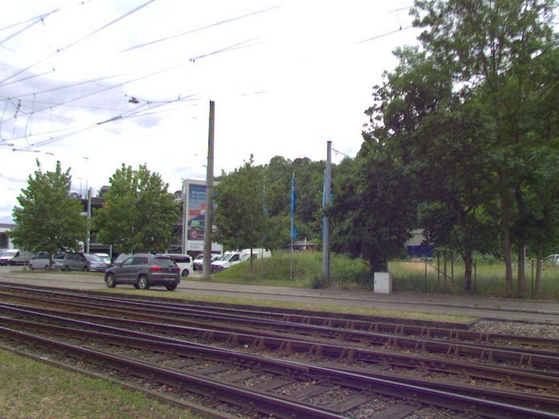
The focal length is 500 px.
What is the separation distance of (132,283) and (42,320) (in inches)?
463

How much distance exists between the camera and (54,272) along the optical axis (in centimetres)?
4579

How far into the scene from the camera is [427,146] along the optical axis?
19.0 m

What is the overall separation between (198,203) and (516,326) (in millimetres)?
57716

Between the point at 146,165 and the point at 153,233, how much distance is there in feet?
19.0

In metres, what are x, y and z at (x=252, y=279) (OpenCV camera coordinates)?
(-1.67, 4.24, 31.14)

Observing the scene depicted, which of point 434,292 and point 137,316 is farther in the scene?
point 434,292

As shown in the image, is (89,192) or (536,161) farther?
(89,192)

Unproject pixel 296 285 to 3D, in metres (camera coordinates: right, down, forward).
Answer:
(0.96, 4.06, 27.12)

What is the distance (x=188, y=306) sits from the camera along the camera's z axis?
14.7 m

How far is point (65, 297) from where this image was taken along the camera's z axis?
60.5 feet

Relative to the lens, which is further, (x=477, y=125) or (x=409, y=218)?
(x=409, y=218)

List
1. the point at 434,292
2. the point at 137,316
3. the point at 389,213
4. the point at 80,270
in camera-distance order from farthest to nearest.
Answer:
the point at 80,270 > the point at 389,213 > the point at 434,292 > the point at 137,316

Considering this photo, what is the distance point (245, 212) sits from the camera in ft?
100

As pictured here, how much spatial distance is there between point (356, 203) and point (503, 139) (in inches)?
300

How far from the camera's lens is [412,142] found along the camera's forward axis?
2145cm

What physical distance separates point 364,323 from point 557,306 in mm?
10471

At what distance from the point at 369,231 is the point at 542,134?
9642 millimetres

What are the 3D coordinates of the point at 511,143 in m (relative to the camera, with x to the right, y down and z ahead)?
(10.15, -2.80, 21.51)

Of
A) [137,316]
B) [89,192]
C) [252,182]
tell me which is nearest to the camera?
[137,316]

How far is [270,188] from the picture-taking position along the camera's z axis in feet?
101

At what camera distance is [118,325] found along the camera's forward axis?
1127 cm

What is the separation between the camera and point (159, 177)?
39.8 meters
